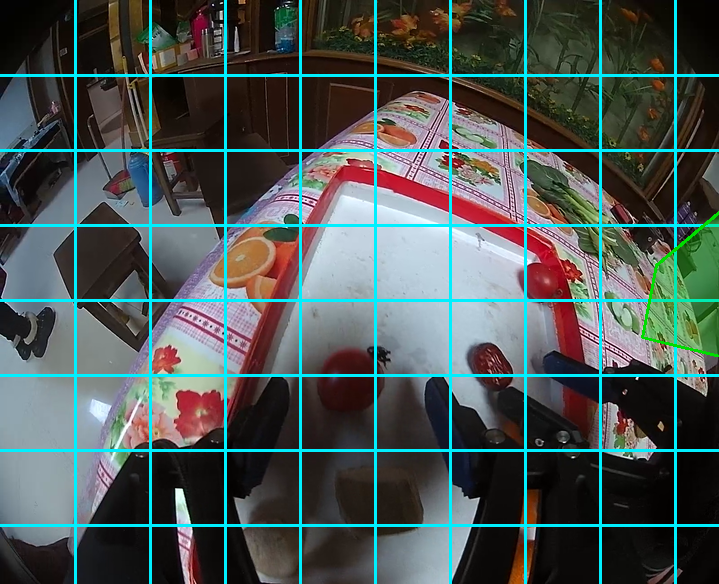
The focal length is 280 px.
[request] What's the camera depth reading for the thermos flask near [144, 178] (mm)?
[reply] 1053
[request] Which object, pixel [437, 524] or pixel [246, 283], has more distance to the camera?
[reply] pixel [246, 283]
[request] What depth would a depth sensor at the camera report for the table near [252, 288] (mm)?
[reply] 162
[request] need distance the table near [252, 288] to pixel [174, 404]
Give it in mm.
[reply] 85
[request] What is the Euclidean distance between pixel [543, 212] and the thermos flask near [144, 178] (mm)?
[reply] 1708
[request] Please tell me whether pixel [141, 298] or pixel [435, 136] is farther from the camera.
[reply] pixel [141, 298]
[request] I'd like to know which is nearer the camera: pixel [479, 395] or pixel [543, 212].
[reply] pixel [479, 395]
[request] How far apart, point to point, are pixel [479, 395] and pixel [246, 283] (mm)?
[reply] 160
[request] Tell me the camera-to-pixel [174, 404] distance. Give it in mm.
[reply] 121
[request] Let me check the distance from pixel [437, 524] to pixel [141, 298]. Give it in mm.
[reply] 1262
